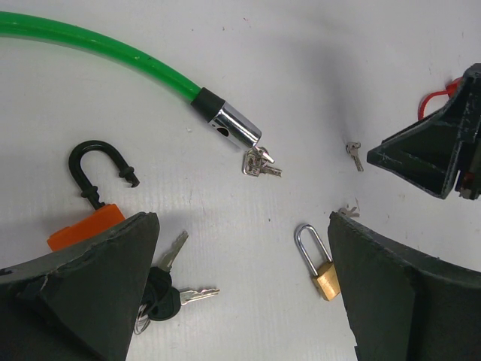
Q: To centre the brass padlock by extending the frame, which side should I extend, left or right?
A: right
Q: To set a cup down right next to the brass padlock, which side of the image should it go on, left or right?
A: right
